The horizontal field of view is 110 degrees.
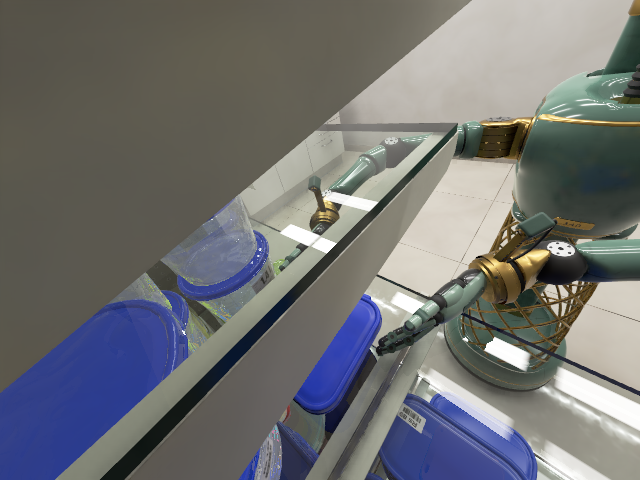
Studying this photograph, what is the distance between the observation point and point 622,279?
252mm

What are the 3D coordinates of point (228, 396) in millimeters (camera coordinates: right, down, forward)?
(-35, 61, 87)

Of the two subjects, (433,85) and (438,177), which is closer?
(438,177)

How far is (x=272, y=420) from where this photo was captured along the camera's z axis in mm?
117

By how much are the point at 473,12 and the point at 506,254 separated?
2430 mm

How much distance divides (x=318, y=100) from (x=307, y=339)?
0.349 ft

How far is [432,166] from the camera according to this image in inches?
6.97

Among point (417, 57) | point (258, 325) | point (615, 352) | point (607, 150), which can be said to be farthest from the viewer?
point (417, 57)

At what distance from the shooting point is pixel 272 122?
0.06 meters

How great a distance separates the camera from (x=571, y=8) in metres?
1.43

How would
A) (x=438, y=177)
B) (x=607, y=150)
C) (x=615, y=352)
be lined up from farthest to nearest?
(x=615, y=352)
(x=607, y=150)
(x=438, y=177)

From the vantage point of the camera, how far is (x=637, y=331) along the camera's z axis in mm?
961

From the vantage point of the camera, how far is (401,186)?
14.6cm

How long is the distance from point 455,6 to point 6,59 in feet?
0.51

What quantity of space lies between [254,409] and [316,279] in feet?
0.21

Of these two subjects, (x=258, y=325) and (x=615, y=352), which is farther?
(x=615, y=352)

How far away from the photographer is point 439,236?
161.8 centimetres

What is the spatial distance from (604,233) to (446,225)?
4.131 feet

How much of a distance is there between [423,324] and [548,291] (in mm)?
1399

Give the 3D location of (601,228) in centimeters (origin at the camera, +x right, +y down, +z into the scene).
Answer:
(57.7, -2.4, 46.2)

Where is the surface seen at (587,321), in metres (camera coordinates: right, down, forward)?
(1.220, 0.372, 1.029)

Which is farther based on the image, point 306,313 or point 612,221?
point 612,221

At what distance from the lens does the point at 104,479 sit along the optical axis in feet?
0.20
